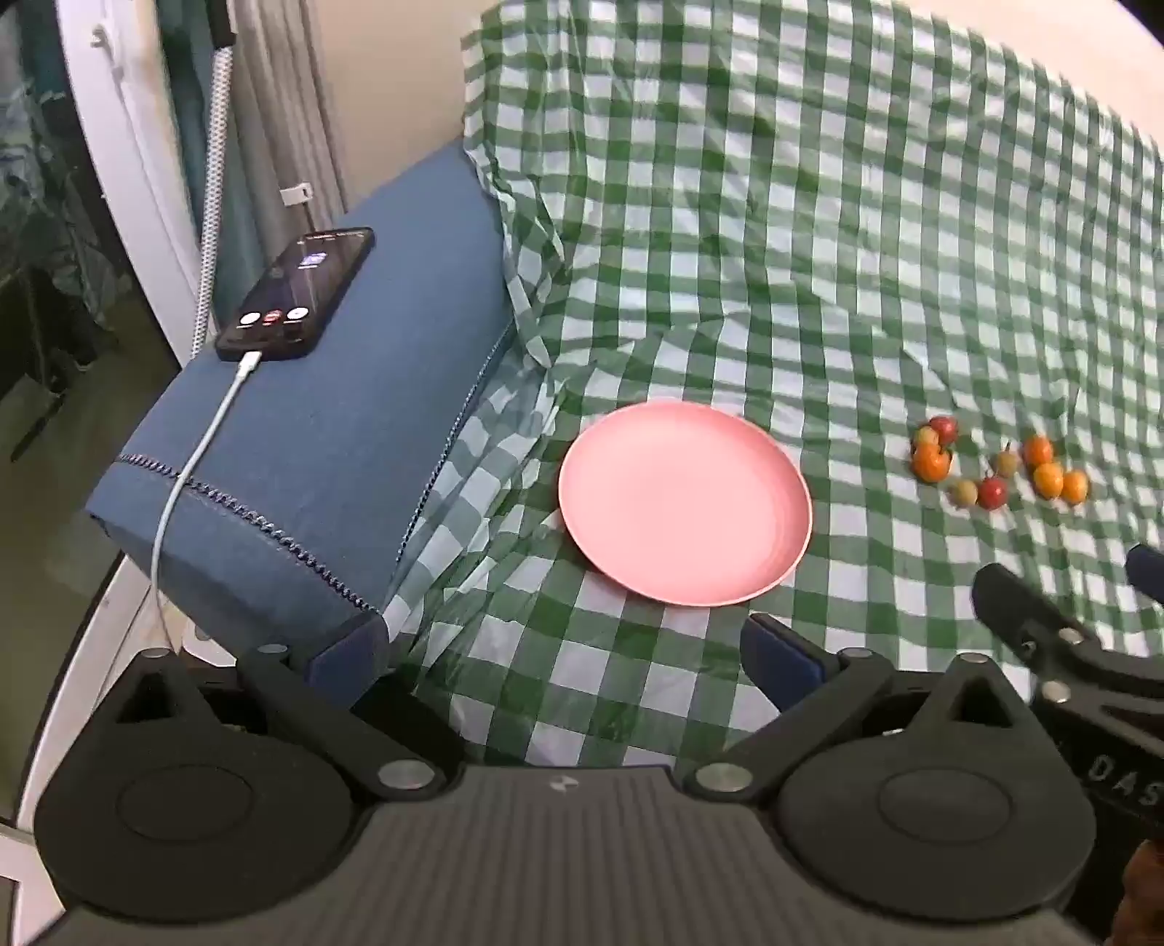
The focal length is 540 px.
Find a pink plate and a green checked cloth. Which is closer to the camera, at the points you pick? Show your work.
Pink plate: pixel (681, 501), depth ≈ 42.2 cm
Green checked cloth: pixel (834, 225), depth ≈ 56.0 cm
Compare the depths: 42.2 < 56.0
Closer to the camera: pink plate
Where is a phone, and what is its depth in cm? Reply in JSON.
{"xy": [281, 320], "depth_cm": 30.5}
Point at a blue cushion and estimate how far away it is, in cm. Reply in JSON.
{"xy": [292, 523], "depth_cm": 25.5}
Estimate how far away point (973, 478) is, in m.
0.434
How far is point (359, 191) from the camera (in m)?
0.930
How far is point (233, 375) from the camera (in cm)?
28.5
